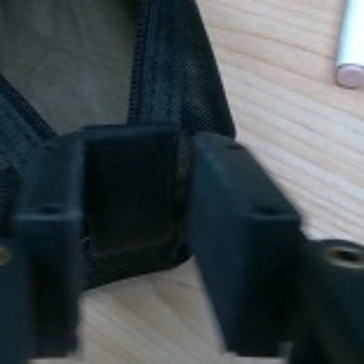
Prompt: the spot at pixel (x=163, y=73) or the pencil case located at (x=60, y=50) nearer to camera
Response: the spot at pixel (x=163, y=73)

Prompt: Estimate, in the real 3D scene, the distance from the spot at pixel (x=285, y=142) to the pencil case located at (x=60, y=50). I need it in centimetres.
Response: 10.7 centimetres

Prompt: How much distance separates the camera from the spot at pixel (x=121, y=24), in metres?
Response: 0.240 metres

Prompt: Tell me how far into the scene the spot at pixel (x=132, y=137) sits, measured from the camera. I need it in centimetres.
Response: 9.0 centimetres

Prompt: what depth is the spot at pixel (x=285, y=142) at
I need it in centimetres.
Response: 20.4 centimetres

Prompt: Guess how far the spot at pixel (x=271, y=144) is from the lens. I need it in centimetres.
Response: 20.3 centimetres

